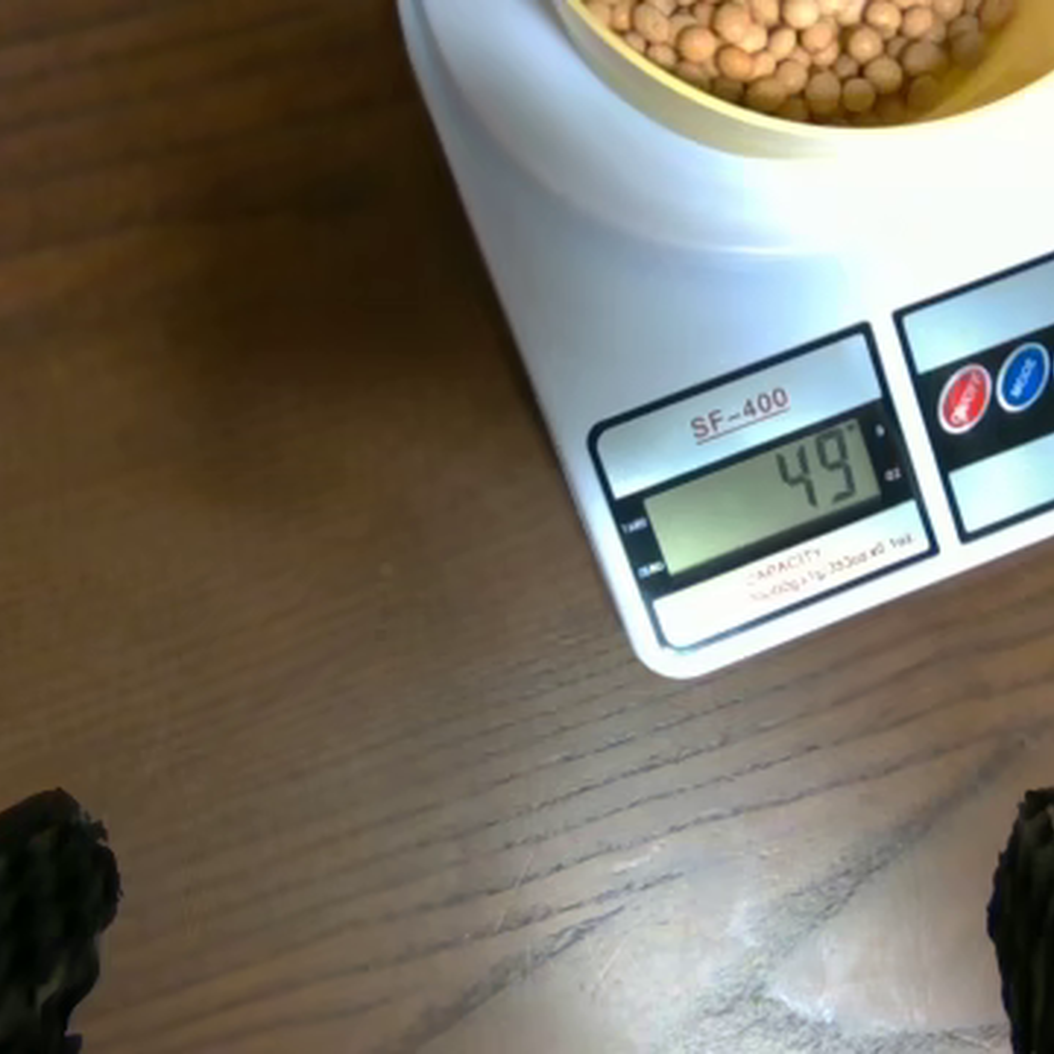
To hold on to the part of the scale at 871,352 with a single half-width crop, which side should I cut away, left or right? left
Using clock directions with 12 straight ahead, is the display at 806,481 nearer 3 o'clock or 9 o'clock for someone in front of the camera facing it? 9 o'clock
